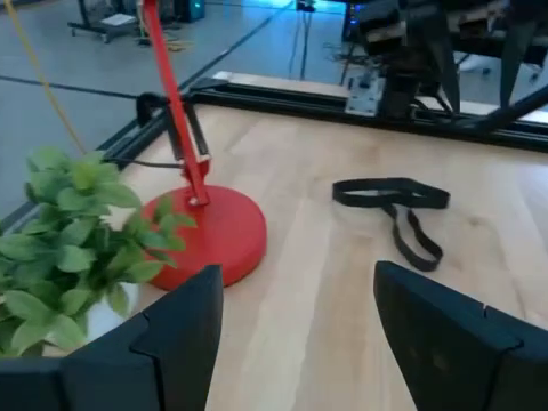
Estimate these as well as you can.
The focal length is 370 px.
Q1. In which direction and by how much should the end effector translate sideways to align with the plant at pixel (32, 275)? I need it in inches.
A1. 5.7 in to the left to line up with the plant at pixel (32, 275).

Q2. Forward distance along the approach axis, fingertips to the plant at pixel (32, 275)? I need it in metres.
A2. 0.091 m from the fingertips.

